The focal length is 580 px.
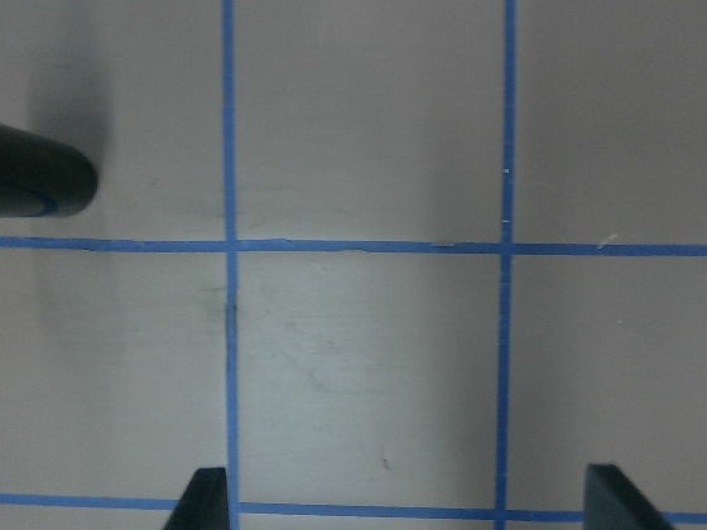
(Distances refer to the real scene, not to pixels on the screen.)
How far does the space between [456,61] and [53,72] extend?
35.1 centimetres

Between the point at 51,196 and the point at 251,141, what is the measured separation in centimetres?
16.5

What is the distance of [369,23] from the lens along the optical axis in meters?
0.498

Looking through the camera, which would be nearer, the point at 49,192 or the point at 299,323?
the point at 49,192

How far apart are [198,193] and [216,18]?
151 mm

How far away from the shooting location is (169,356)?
52.5cm

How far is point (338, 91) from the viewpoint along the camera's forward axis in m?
0.503

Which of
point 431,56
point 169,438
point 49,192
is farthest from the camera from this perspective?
point 169,438

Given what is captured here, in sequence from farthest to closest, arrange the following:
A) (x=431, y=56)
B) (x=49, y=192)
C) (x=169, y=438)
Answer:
(x=169, y=438) → (x=431, y=56) → (x=49, y=192)

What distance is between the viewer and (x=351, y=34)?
0.500 metres

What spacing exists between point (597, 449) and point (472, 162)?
0.909 ft

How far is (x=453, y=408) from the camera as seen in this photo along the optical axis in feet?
1.696

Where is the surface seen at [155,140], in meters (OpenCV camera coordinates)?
(-0.173, -0.109, 0.513)

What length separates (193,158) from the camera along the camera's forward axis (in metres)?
0.513

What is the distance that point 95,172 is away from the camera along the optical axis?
0.518 m

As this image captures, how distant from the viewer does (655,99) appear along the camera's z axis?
0.492 m

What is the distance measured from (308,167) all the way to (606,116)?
258mm

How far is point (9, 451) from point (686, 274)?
62.6 cm

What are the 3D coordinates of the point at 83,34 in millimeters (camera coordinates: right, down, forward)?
(-234, -201, 510)

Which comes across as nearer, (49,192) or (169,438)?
(49,192)

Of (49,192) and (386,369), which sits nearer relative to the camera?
(49,192)

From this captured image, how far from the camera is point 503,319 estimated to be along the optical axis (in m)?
0.510

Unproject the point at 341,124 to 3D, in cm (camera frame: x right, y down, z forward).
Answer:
(-1.0, -12.2, 50.5)
